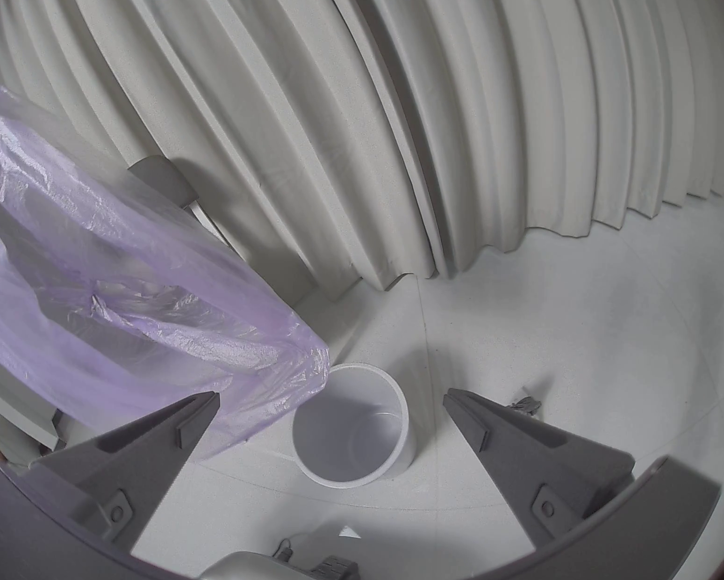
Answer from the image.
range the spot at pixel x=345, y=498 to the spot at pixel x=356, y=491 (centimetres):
3.3
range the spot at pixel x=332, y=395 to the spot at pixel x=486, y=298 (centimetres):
54.8
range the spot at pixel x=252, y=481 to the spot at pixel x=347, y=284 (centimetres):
76.8
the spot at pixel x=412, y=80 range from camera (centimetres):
42.6
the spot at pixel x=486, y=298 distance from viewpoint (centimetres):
73.2
